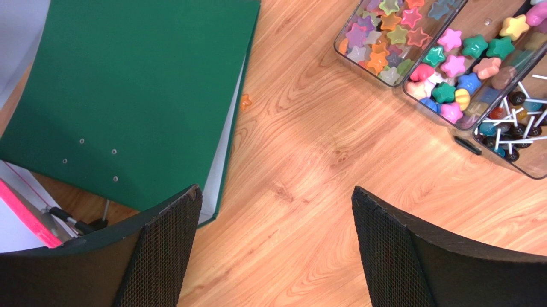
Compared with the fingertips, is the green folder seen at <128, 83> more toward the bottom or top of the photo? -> top
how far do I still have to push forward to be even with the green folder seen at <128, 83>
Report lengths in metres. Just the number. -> 0.216
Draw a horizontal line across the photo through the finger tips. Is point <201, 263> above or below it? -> below
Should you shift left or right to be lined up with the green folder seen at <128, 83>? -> left
